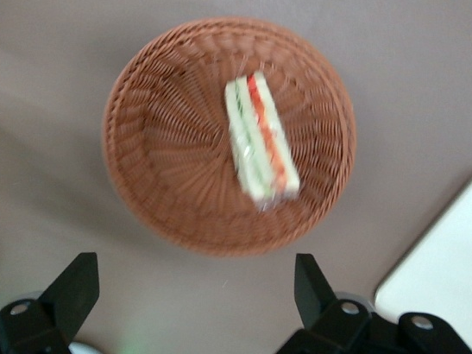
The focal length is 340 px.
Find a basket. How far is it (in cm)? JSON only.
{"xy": [166, 147], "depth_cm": 43.9}
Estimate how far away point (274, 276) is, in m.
0.52
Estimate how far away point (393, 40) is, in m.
0.39
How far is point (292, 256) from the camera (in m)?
0.50
